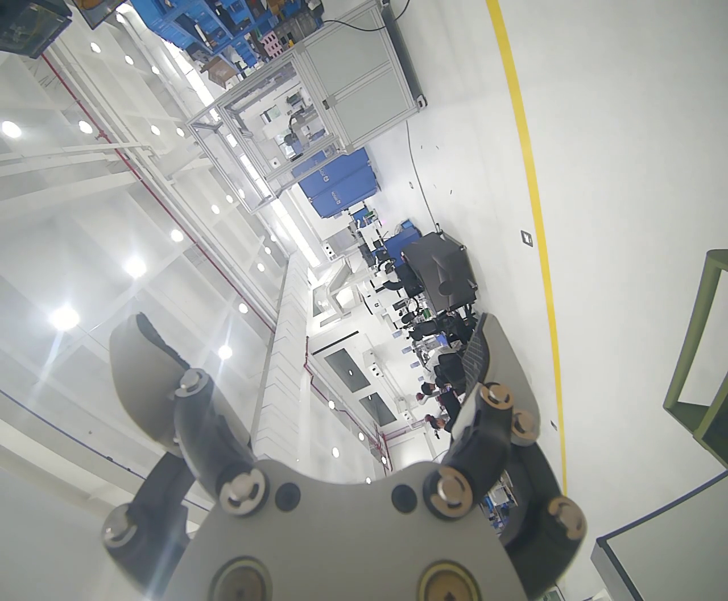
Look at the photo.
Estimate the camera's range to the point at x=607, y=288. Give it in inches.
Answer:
43.6 in
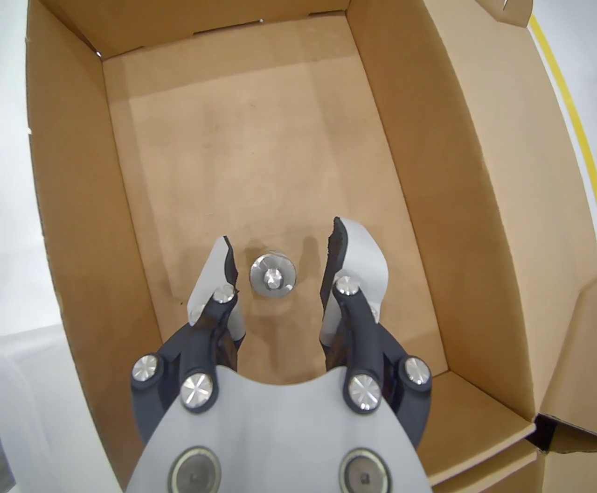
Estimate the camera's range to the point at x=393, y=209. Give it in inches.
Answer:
6.7 in
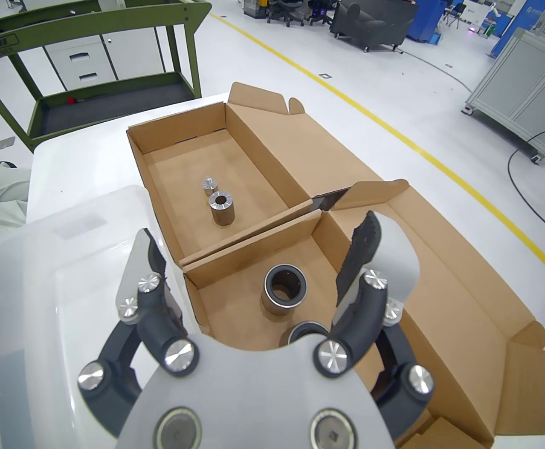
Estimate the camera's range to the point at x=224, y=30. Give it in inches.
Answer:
107.2 in
